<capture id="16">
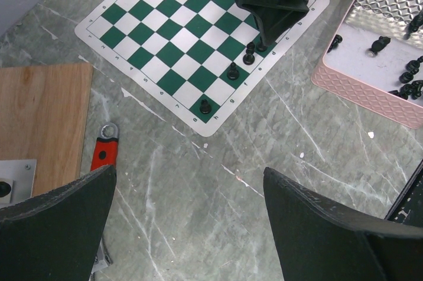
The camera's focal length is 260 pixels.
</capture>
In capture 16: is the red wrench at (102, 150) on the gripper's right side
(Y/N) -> N
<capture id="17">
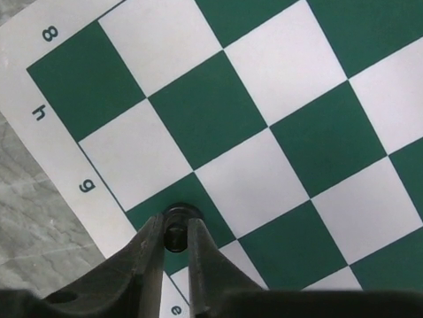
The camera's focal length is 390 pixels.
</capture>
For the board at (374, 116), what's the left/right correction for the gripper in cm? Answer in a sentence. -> The left-right offset of the board at (374, 116) with respect to the end effector is 8.3 cm right.
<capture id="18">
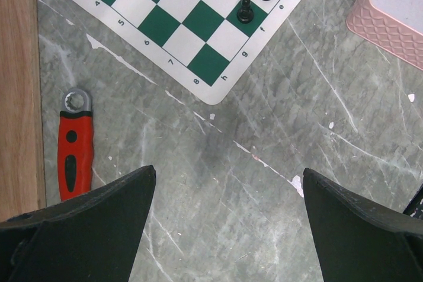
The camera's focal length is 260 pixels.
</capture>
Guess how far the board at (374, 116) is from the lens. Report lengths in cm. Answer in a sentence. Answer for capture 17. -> Relative to the camera, the board at (374, 116) sits at a depth of 15.9 cm.
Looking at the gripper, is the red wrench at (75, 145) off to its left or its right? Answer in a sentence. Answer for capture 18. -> In the photo, the red wrench at (75, 145) is found to the left of the gripper.
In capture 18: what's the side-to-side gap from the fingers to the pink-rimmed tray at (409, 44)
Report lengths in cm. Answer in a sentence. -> Compared with the fingertips, the pink-rimmed tray at (409, 44) sits off to the side by 19.4 cm right.
